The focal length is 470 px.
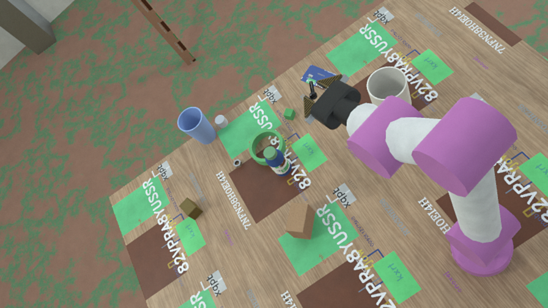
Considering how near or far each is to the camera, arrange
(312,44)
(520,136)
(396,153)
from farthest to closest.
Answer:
(312,44)
(520,136)
(396,153)

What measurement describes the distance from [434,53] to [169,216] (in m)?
0.789

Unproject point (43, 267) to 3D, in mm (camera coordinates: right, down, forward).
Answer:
(-1196, 592, 2464)

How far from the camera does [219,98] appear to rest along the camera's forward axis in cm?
252.3

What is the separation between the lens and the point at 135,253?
1.234 m

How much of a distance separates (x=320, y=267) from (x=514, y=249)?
39.1 centimetres

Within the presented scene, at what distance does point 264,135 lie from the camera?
4.048 feet

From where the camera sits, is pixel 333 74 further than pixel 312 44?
No

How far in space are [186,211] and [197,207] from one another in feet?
0.102

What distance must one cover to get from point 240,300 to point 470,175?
0.679 m

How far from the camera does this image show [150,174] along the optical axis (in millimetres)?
1327

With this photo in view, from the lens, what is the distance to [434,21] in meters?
1.207

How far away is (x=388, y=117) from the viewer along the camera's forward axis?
68.6cm

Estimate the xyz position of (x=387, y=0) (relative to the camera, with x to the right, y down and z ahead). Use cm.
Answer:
(30.8, -41.5, 128.7)

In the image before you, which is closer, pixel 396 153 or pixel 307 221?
pixel 396 153

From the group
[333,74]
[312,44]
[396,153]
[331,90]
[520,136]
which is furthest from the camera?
[312,44]

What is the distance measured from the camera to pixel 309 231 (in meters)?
1.069

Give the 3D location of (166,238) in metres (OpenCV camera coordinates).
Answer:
(-0.276, 0.216, 1.220)

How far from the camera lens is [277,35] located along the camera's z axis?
2560mm

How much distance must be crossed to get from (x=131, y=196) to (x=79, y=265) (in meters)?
1.299

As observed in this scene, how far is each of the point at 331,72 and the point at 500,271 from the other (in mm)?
627

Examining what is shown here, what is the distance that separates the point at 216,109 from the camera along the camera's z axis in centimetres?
249.7
